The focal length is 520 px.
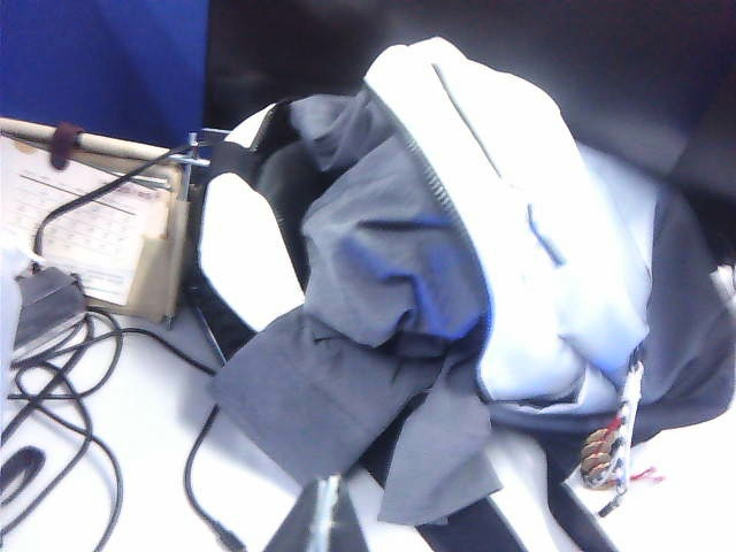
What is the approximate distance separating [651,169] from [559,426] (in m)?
0.29

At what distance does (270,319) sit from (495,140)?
203 mm

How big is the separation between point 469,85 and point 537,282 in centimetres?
13.2

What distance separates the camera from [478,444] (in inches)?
13.90

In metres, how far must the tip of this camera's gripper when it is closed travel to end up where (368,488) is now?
0.34

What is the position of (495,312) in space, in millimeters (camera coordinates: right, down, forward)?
(70, 21, 312)

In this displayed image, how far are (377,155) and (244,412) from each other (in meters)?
0.21

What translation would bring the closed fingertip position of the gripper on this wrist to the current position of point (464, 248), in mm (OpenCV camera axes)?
(64, -56, 233)

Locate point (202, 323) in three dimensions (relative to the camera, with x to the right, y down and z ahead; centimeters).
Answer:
(-16.9, 4.5, 50.6)

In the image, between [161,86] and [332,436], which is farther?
[161,86]

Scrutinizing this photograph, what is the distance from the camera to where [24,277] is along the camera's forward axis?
436 millimetres

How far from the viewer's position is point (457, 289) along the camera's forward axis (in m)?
0.33

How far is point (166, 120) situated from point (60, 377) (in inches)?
13.98

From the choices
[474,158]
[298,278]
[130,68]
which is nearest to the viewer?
[474,158]

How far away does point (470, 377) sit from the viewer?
1.217 feet

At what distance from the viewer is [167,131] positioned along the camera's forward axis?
0.65 meters

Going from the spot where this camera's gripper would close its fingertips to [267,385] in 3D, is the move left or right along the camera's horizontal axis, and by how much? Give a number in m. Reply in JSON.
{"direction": "left", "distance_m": 0.070}

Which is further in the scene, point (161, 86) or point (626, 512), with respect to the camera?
point (161, 86)

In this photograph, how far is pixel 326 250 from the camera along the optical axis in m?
0.34

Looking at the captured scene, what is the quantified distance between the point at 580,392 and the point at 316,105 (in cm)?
32.1

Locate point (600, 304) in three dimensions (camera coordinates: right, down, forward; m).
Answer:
(0.151, 0.018, 0.355)

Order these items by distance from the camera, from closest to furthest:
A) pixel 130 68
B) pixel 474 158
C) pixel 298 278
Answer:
1. pixel 474 158
2. pixel 298 278
3. pixel 130 68

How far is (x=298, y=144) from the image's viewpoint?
479 millimetres

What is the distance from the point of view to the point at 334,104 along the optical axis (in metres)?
0.47

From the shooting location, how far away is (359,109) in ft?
1.33

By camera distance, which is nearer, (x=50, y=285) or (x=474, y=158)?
(x=474, y=158)

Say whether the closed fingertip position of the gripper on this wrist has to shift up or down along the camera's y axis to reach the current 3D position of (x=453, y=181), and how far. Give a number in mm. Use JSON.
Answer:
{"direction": "up", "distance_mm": 93}
